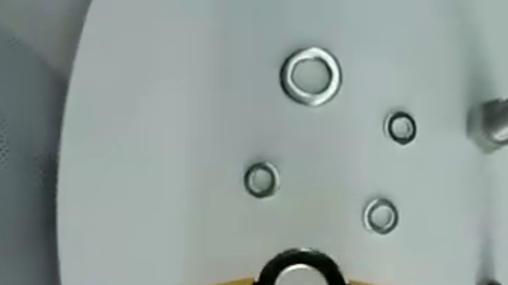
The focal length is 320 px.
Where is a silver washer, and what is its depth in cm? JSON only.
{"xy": [312, 55], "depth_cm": 18.0}
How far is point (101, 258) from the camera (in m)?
0.160
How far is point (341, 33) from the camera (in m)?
0.182
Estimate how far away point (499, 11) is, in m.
0.183
